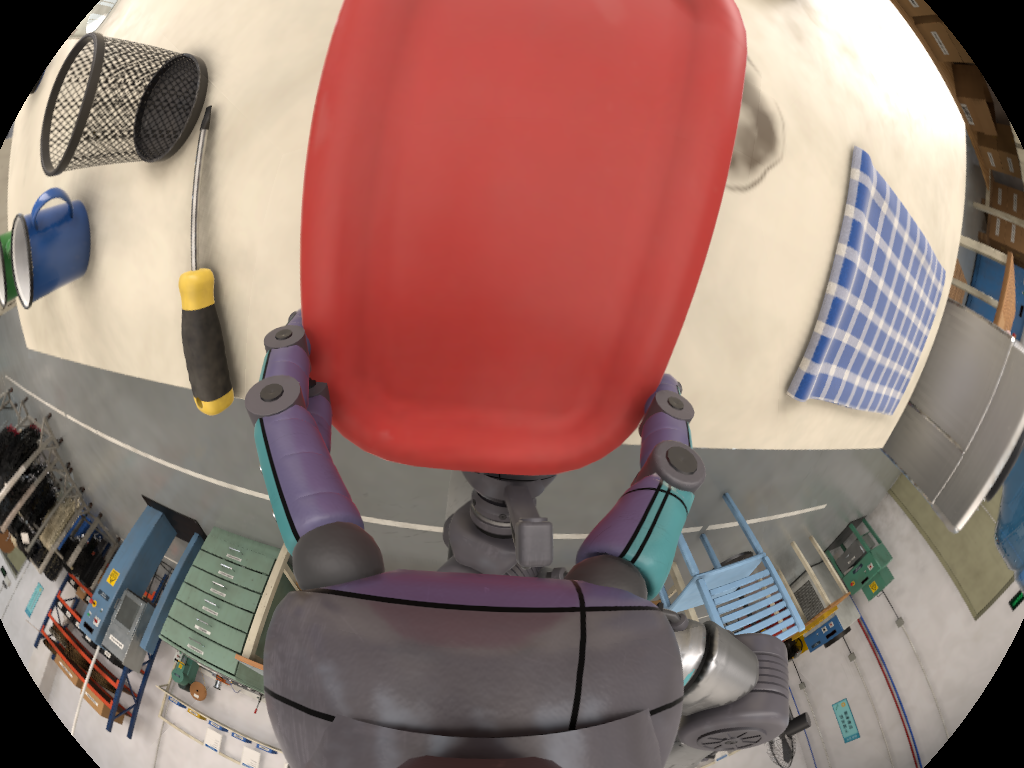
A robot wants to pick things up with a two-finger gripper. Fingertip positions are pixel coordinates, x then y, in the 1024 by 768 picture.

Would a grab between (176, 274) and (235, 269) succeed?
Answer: Yes

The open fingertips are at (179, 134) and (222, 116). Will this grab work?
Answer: No

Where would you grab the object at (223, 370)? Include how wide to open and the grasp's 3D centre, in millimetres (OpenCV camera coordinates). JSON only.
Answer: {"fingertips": [[176, 292], [240, 299]], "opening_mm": 70, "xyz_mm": [-205, -59, 156]}

